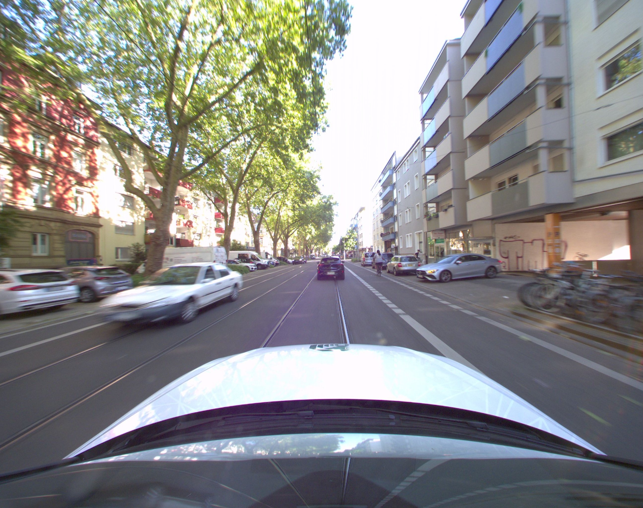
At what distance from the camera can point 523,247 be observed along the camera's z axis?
1583 cm

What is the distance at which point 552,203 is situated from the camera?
35.8 ft

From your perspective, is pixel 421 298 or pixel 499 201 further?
pixel 499 201

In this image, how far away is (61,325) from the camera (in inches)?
250

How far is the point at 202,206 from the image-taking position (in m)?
40.1

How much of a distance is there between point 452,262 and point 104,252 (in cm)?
2911

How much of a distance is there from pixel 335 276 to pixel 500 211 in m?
9.81

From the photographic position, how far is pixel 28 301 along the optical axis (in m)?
7.14

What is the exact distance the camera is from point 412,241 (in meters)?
31.3

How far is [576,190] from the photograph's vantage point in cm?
1062

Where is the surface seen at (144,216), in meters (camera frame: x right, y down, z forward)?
(-20.59, -3.99, 27.35)

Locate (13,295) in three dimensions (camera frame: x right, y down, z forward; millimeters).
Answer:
(-9133, 1234, 7026)

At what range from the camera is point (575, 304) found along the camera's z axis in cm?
488

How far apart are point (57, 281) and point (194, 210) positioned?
3296 centimetres

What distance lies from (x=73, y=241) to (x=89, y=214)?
2.67m

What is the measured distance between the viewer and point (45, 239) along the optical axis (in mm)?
18150

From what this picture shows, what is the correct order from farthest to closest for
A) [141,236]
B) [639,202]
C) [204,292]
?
[141,236]
[639,202]
[204,292]

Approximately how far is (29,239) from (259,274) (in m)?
15.8

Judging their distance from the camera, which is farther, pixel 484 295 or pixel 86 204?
pixel 86 204

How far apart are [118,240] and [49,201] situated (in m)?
6.49

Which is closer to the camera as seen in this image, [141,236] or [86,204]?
[86,204]

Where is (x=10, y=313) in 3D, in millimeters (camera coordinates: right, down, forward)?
(-9438, 1805, 7198)

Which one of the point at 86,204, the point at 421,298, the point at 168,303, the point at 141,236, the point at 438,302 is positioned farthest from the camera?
the point at 141,236
